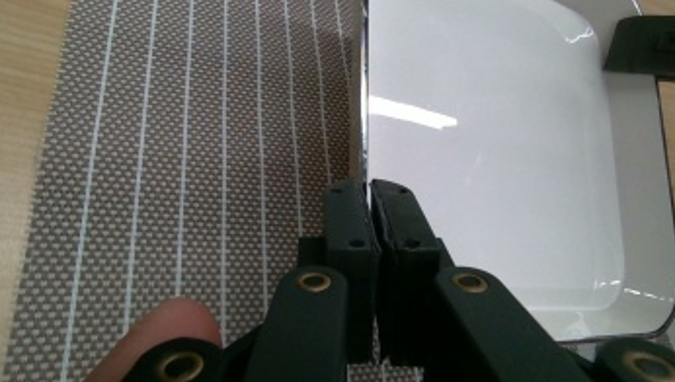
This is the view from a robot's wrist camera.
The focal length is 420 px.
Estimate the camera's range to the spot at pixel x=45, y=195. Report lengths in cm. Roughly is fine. approximately 11 cm
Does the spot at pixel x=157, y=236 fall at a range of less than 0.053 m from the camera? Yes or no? no
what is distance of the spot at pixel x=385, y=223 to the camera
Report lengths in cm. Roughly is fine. approximately 9 cm
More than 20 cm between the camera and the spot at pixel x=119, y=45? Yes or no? no
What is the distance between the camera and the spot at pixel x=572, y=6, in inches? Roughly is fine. approximately 8 in
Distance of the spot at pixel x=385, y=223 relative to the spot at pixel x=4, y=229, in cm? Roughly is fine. approximately 10 cm
